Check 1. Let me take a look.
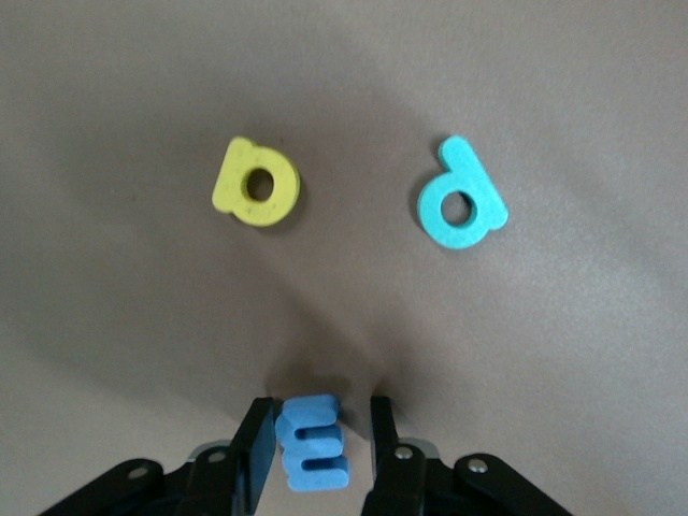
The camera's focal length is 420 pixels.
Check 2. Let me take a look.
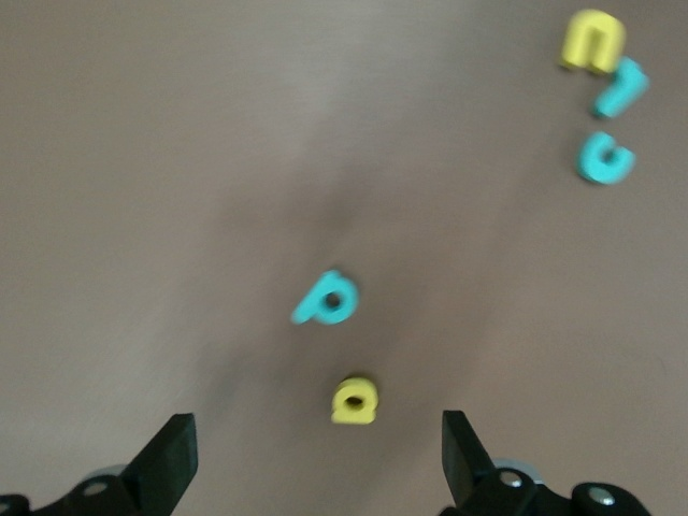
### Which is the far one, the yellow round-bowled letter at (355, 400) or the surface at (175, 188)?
The yellow round-bowled letter at (355, 400).

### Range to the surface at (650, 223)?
23 centimetres.

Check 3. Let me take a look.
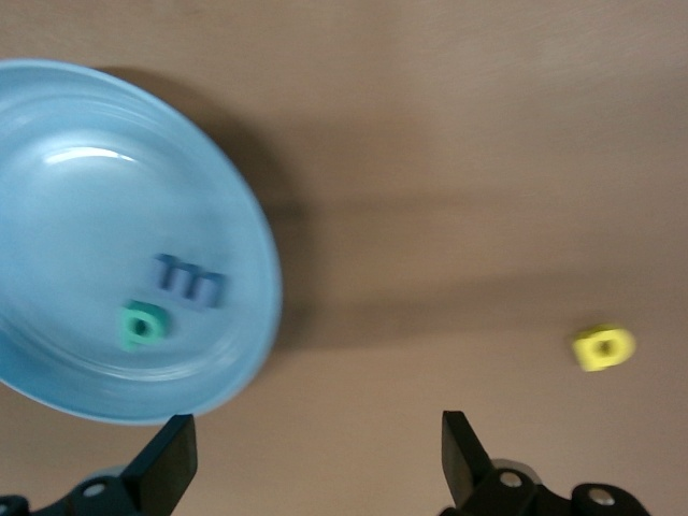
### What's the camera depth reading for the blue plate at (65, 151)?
21 centimetres.

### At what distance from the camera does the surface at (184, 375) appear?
25 centimetres.

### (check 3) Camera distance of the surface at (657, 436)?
26 centimetres.

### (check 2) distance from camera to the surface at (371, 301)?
23 centimetres.

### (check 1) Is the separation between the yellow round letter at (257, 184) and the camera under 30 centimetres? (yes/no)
Yes.

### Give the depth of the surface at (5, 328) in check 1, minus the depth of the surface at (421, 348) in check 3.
-9 centimetres.

